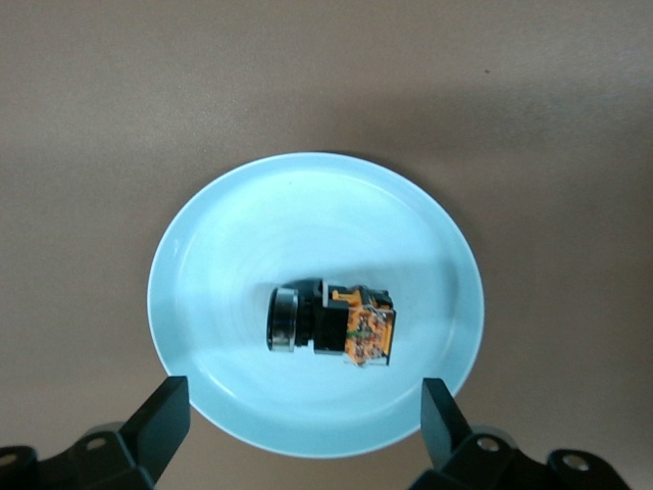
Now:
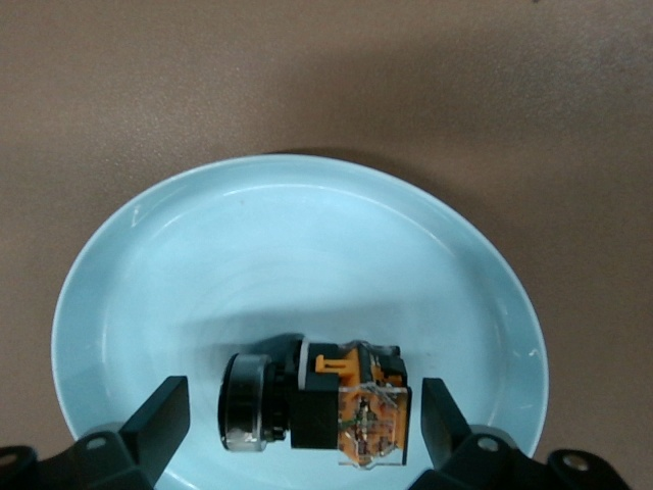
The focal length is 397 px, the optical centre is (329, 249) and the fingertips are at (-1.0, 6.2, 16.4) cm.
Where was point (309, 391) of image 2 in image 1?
[330, 308]
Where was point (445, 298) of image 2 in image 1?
[421, 259]
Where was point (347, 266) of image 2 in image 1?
[356, 232]
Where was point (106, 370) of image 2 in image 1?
[179, 299]
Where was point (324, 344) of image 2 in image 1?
[337, 286]
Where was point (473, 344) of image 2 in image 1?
[438, 293]
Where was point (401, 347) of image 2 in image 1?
[389, 291]
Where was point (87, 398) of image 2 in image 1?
[164, 317]
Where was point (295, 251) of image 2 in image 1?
[322, 219]
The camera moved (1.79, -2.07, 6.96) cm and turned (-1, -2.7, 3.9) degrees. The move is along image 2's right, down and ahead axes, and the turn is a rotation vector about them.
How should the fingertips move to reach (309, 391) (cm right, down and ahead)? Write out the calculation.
In image 1: (330, 308)
Lens distortion: small
With the camera's turn undone = (330, 308) rotated by (1, 2.7, -3.9) degrees = (352, 300)
Parallax in y = 300 - 391 = -91 px
Pixels from centre = 300 - 249 = 51 px
Depth = (focal length · move down - pixels from centre · move ahead) / parallax = (397 · (-2.07) - 51 · 6.96) / (-91) = (-821.79 - 354.96) / (-91) = -1176.75 / (-91) = 12.9 cm
Right of the camera = (x - centre x) · depth / focal length = (309 - 329) · 12.9 / 397 = -0.6 cm
Down from the camera = (y - centre y) · depth / focal length = (391 - 249) · 12.9 / 397 = 4.6 cm
From the fingertips = (right, down, depth) - fingertips = (-0.6, 4.6, 12.9) - (-1.0, 6.2, 16.4) = (0.4, -1.6, -3.5) cm
Would the fingertips close on that exact spot? no
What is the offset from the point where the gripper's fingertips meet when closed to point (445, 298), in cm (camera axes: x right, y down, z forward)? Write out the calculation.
In image 1: (421, 259)
Lens distortion: small
With the camera's turn undone = (421, 259) rotated by (1, 2.7, -3.9) degrees = (441, 245)
Parallax in y = 245 - 298 = -53 px
Pixels from centre = 245 - 249 = -4 px
Depth = (focal length · move down - pixels from centre · move ahead) / parallax = (397 · (-2.07) - (-4) · 6.96) / (-53) = (-821.79 - (-27.84)) / (-53) = -793.95 / (-53) = 15.0 cm
Right of the camera = (x - centre x) · depth / focal length = (445 - 329) · 15.0 / 397 = 4.4 cm
Down from the camera = (y - centre y) · depth / focal length = (298 - 249) · 15.0 / 397 = 1.9 cm
From the fingertips = (right, down, depth) - fingertips = (4.4, 1.9, 15.0) - (-1.0, 6.2, 16.4) = (5.4, -4.3, -1.4) cm
Would the fingertips close on that exact spot? no
